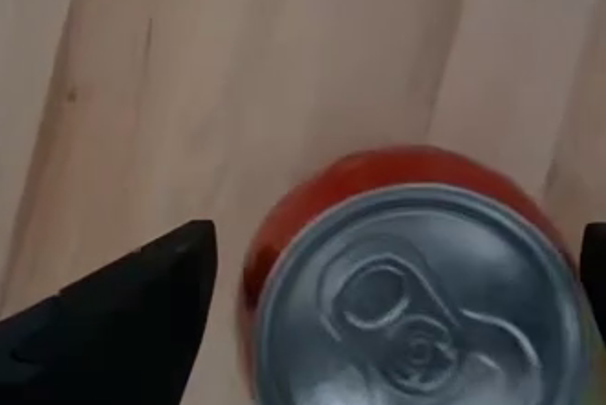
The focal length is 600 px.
From the end effector fingertips to the can it is 2 centimetres.
